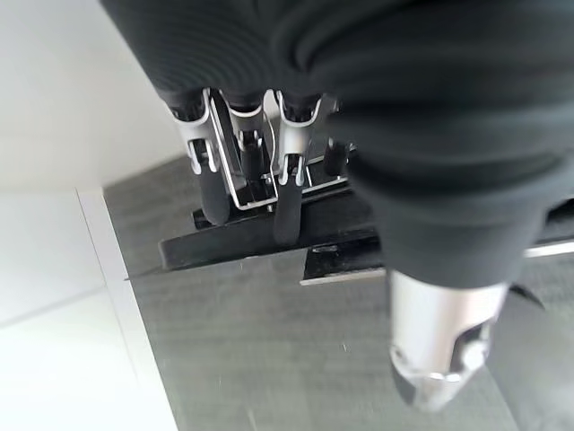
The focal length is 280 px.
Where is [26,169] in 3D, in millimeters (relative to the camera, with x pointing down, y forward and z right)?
(-156, 700, -668)

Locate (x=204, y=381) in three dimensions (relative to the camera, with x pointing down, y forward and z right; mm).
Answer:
(566, 1047, -326)

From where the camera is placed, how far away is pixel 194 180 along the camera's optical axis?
2.865ft

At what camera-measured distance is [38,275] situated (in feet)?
2.615

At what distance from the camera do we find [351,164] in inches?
2.87

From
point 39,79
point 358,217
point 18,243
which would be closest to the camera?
point 358,217

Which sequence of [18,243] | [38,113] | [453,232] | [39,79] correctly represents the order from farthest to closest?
[18,243] → [38,113] → [39,79] → [453,232]

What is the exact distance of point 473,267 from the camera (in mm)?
70

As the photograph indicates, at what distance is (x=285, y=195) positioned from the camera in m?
0.148

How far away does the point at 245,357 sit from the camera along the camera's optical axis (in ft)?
3.092

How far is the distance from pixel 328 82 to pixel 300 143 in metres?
0.069

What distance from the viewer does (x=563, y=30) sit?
0.128 ft

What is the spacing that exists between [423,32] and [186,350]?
46.82 inches

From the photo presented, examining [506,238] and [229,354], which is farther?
[229,354]

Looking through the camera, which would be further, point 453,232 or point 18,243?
point 18,243

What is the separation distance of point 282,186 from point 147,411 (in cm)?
120.1

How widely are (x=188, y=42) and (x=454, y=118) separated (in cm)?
6.1

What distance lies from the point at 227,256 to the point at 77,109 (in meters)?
0.506

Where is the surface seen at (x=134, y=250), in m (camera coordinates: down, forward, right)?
(0.073, 1.050, -0.587)

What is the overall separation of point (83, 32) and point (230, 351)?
91.4 centimetres

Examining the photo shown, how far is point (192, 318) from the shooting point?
100.5 cm

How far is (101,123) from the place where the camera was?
0.577 m

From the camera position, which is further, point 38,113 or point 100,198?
point 100,198
